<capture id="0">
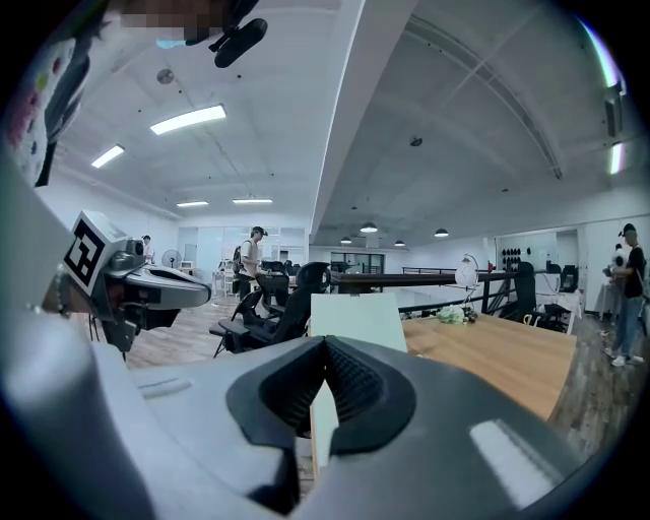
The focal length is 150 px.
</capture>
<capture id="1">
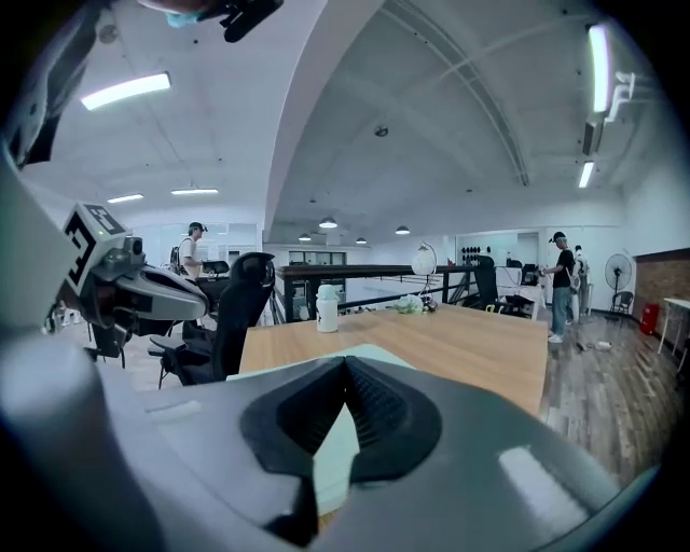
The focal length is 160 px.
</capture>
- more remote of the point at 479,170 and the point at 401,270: point at 479,170
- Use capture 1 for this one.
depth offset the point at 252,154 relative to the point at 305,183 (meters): -1.23
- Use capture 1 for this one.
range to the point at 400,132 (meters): 2.40
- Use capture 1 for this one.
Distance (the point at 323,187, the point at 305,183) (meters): 0.52
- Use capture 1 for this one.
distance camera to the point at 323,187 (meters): 4.39
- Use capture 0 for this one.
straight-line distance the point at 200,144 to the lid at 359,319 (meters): 4.32
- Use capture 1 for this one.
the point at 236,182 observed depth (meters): 3.80
